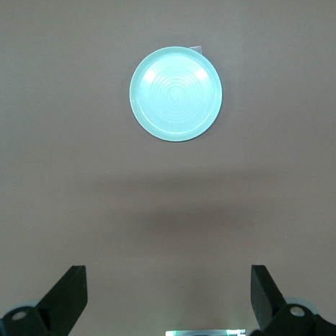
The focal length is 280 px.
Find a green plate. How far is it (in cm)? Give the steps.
Pixel: (176, 94)
Opposite edges: (175, 46), (175, 141)
Size in pixels = 141 − 46 = 95 px
Physical size ≈ 18.6 cm
Depth = focal length × physical size ÷ size in pixels = 280 × 18.6 ÷ 95 = 54.8 cm
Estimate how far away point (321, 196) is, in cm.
60.6
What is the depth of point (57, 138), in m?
0.588
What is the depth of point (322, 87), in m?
0.564
